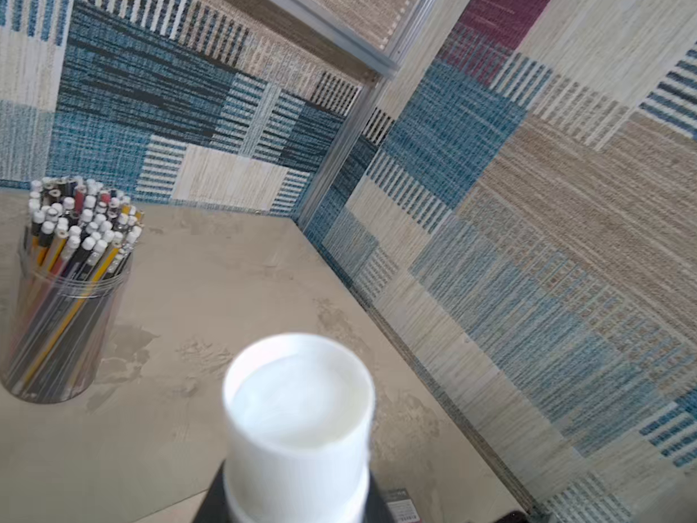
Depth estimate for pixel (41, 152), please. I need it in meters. About 0.497m.
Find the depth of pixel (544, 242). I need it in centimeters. About 66.3cm.
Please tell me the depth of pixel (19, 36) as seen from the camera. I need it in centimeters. About 41.0cm.
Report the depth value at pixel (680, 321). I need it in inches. About 22.4in.
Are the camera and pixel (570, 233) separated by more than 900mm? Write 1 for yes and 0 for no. 0
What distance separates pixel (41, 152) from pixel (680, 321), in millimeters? About 913mm.
